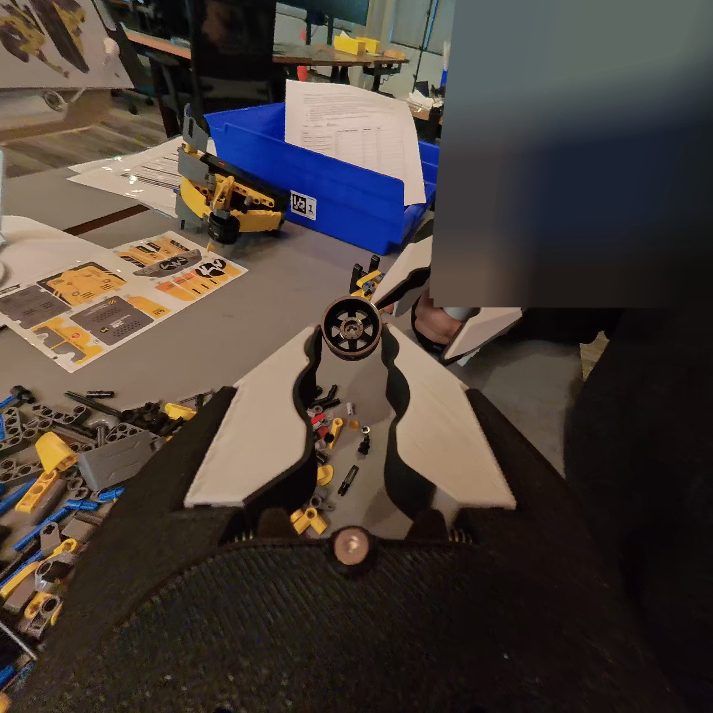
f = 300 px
* **depth to the grey table @ [239, 347]:** 27.4 centimeters
* **the blue bin @ [347, 185] ↔ the printed sheet @ [355, 131] distance:** 20.2 centimeters
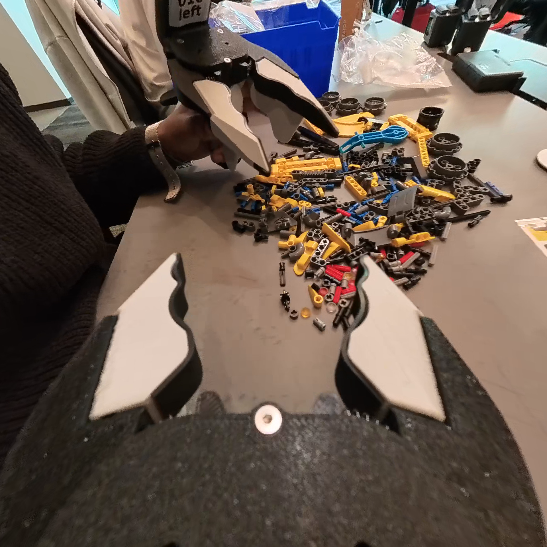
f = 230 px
* **depth to the point at [161, 132]:** 28.1 centimeters
* **the red pins @ [340, 270] ↔ the yellow beam @ [308, 164] distance:** 17.2 centimeters
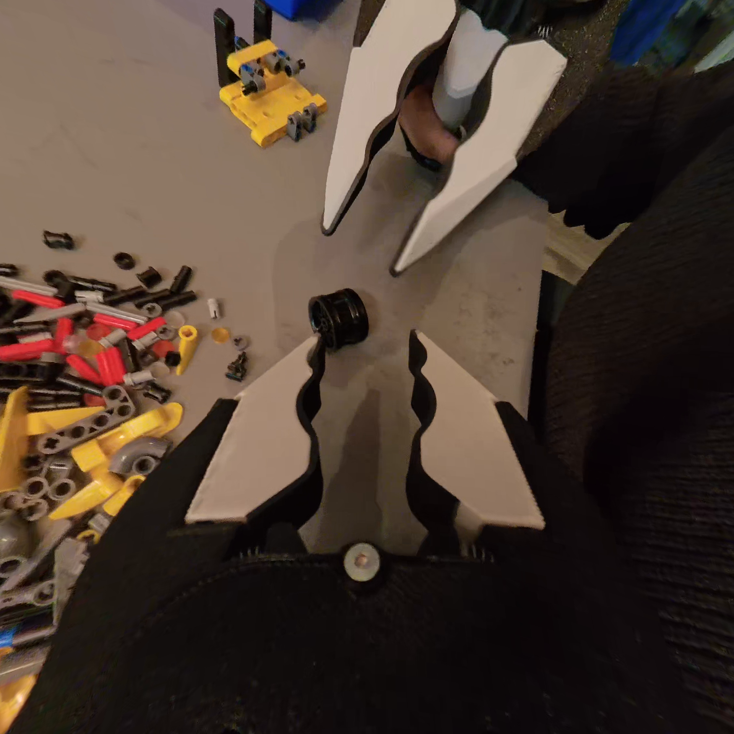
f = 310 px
* **depth to the grey table @ [468, 317]:** 22.0 centimeters
* **the point at [415, 363] ↔ the yellow part-built assembly @ [270, 99] distance:** 21.2 centimeters
